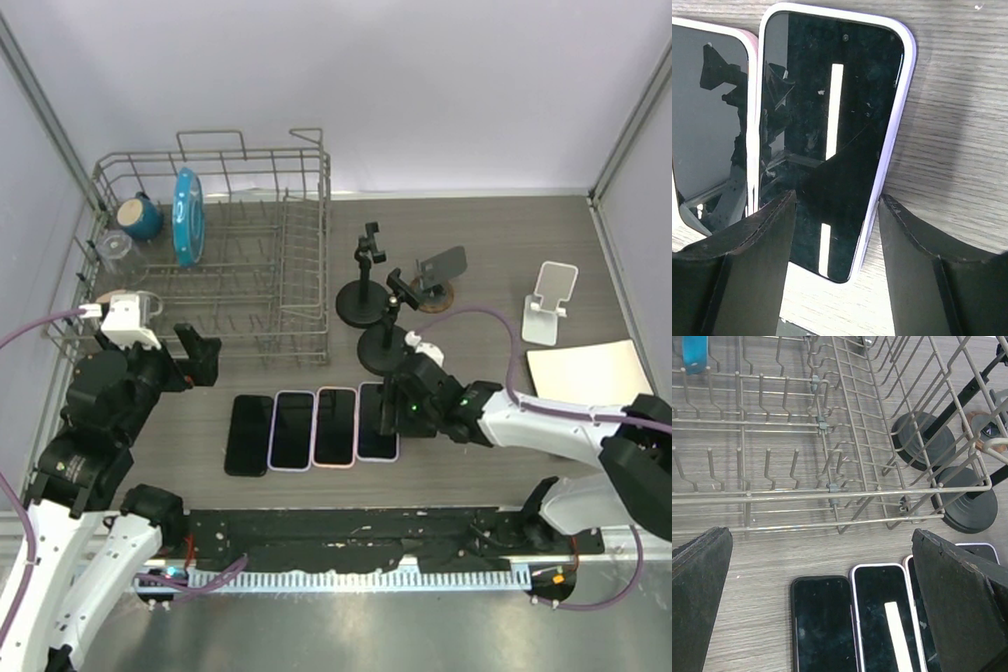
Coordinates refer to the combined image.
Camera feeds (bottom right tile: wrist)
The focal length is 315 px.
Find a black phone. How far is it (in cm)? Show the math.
Location: (824, 629)
Opposite edges: (791, 631), (852, 629)
Span in the image = sqrt((852 - 791)**2 + (631 - 629)**2) = 61 px
Physical span ~ 7.0 cm
Depth = focal length * physical span / span in the image = 315 * 7.0 / 61 = 36.1 cm
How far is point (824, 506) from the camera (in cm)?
42.6
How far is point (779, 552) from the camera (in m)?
0.387
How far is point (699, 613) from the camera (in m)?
0.111
